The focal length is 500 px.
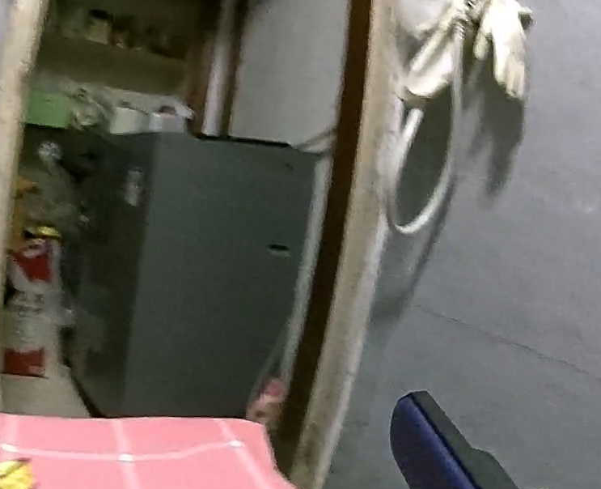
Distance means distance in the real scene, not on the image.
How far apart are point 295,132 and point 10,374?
1.256 meters

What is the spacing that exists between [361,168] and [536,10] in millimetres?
507

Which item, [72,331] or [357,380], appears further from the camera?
[72,331]

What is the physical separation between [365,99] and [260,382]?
806 mm

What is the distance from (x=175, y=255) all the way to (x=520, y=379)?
2.689 feet

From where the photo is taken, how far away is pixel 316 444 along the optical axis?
3.536ft

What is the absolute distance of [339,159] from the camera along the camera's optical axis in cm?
109.4

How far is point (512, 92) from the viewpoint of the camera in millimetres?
804

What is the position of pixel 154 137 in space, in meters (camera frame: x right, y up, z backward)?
(-0.334, 0.254, -1.109)

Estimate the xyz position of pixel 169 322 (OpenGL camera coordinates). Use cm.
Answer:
(-32.1, -19.5, -119.0)

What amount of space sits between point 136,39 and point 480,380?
1.814 m

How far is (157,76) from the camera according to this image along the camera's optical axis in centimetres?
197.0

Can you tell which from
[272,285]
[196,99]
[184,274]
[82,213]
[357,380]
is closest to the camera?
[357,380]

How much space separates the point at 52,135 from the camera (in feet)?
5.248

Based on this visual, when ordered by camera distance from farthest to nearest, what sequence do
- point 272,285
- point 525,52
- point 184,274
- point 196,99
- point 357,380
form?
point 196,99 > point 272,285 > point 184,274 > point 357,380 > point 525,52

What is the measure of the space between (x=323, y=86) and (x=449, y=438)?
4.787 feet

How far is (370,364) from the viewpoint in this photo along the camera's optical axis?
3.563 feet

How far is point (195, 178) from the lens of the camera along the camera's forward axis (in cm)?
117.0

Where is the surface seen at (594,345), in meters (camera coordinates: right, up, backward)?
(0.500, -0.156, -0.710)

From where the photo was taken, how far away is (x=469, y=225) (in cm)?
95.9

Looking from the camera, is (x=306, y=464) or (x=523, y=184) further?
(x=306, y=464)

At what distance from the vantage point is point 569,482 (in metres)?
0.689

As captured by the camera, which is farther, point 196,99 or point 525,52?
point 196,99
